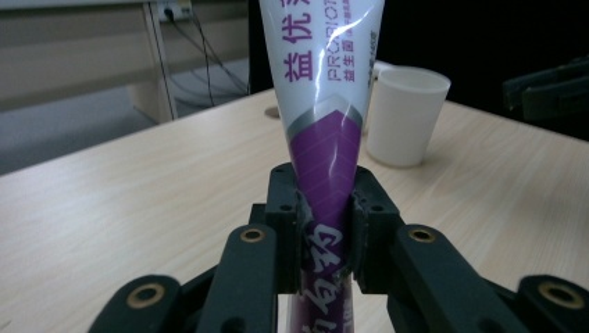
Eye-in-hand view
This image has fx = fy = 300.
Would the spot at pixel (93,42) be more than 2800 millimetres from the camera in this shot?
nope

Are the camera and the white cup separated by more than 700 millimetres? Write "None" for anything that's not in the picture.
nope

